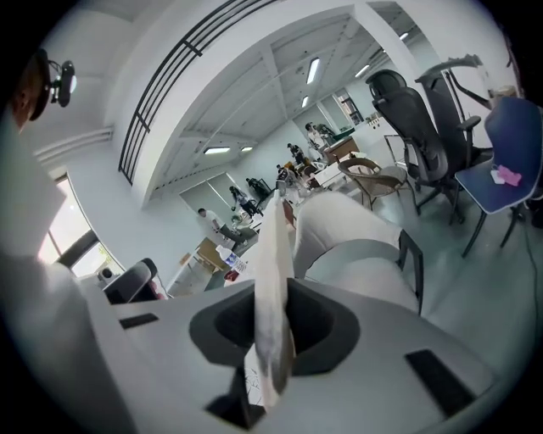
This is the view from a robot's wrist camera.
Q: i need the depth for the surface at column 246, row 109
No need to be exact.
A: Around 2.7 m.
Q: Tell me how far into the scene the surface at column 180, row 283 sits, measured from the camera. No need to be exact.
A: Around 2.1 m.
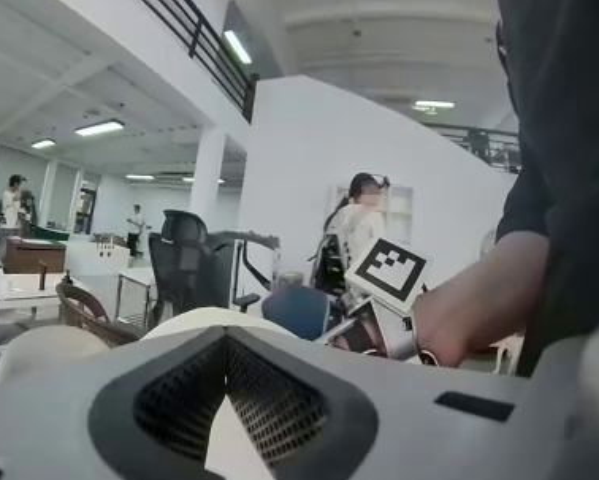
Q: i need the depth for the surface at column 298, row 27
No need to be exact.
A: Around 4.1 m.
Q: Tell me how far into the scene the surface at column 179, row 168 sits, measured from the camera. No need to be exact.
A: Around 4.6 m.
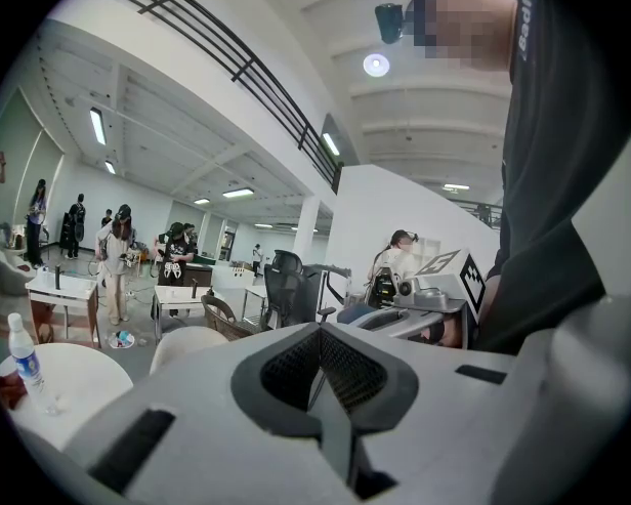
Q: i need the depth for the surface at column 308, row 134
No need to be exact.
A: Around 2.6 m.
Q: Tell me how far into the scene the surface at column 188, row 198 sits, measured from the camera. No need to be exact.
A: Around 4.6 m.
